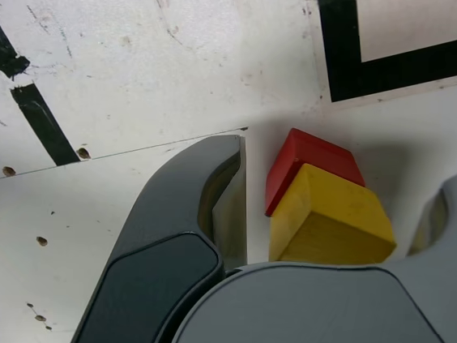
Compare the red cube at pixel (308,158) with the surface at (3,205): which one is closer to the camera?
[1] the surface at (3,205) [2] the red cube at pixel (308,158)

[2] the red cube at pixel (308,158)

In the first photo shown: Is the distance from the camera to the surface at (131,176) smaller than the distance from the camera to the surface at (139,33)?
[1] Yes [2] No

[2] No

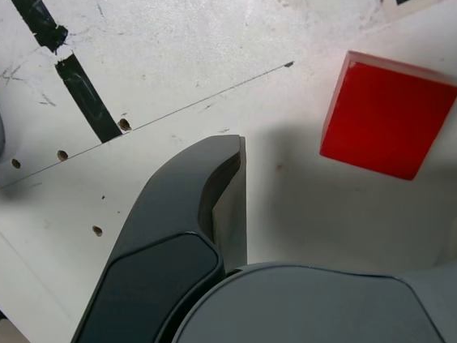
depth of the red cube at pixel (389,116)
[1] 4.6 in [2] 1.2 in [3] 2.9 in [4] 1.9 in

[1] 4.6 in

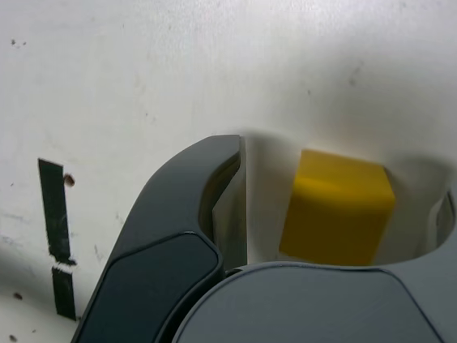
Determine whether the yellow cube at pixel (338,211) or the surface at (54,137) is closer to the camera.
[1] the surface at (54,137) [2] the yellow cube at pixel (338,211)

[2] the yellow cube at pixel (338,211)

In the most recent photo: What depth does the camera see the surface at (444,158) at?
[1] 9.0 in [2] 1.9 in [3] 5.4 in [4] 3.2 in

[3] 5.4 in

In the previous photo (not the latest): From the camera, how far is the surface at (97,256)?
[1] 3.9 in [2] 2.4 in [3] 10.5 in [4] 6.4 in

[3] 10.5 in

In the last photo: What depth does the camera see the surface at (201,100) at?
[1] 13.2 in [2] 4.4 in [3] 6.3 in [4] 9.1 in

[3] 6.3 in

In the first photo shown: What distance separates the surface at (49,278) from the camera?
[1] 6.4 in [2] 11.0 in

[2] 11.0 in

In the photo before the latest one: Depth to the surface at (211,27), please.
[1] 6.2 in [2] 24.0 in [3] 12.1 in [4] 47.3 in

[1] 6.2 in

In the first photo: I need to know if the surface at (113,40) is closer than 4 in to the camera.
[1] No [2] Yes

[1] No

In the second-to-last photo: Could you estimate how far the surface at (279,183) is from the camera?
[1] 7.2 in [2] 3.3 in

[1] 7.2 in

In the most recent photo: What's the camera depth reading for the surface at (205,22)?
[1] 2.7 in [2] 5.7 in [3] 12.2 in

[2] 5.7 in

